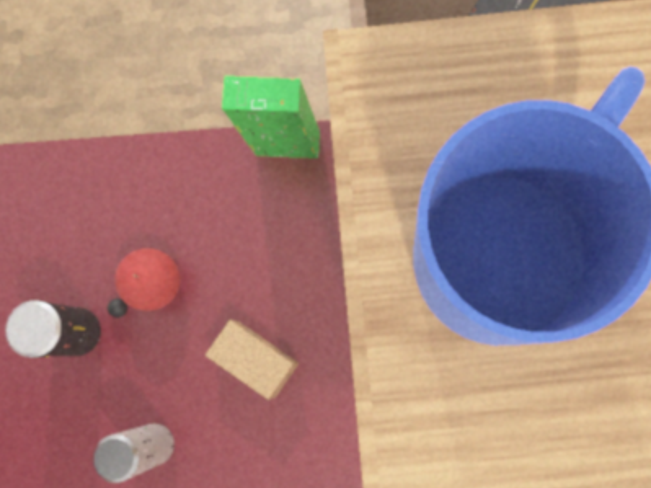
Give me the range from the camera to the box at column 252, row 359. (Unit: cm) Roughly is fine. Answer in JSON.
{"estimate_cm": 89}
The can at column 53, row 330 — depth? (Unit: cm) Roughly is fine. Answer in JSON.
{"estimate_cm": 85}
Does the point at column 322, row 167 fall at a range of less than 170 centimeters from the camera? Answer in JSON.
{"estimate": true}
Depth ordering question: the point at column 203, row 53 in front of the point at column 328, row 258 relative to the camera? Answer in JSON.
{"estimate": false}
From the camera, how far is the point at column 0, row 340? (Unit: cm) Roughly is fine. Answer in JSON.
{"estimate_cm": 98}
Quick check: how far is the point at column 273, row 390 from the box at column 252, row 359? (Unit: cm) Roughly is fine. Answer in JSON.
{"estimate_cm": 5}
Depth of the point at column 309, row 134 from the viewer? (Unit: cm) Roughly is fine. Answer in JSON.
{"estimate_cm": 88}
Does the point at column 273, row 390 fall at a range of less than 200 centimeters from the camera? Answer in JSON.
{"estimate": true}
